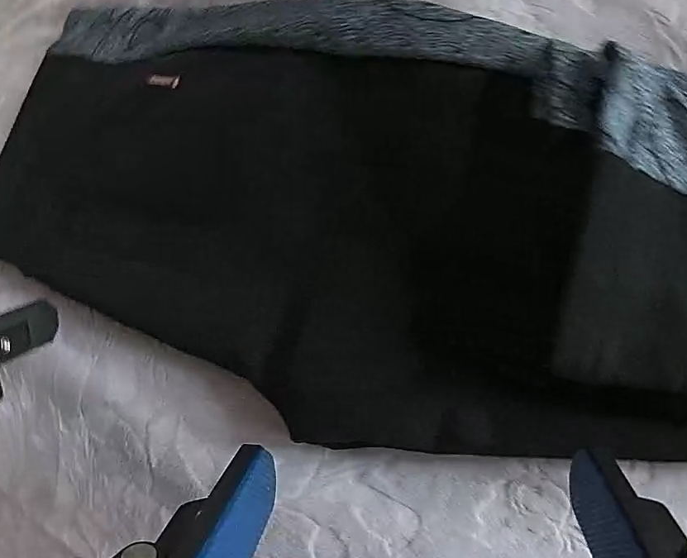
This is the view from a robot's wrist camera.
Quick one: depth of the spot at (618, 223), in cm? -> About 14.4 cm.
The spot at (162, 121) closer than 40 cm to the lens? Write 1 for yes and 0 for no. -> 1
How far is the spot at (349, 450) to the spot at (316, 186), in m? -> About 0.105 m.
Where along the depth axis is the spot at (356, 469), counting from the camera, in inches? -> About 7.4 in.
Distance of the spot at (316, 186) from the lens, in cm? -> About 20.3 cm.
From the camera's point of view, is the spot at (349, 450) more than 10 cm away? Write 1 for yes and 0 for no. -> 1
